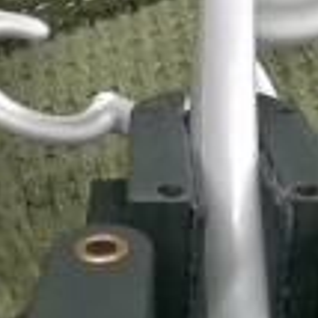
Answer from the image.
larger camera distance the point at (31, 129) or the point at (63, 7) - The point at (63, 7)
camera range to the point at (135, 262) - 0.07m
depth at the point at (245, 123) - 0.09m
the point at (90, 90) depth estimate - 0.33m
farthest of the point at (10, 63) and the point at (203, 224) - The point at (10, 63)
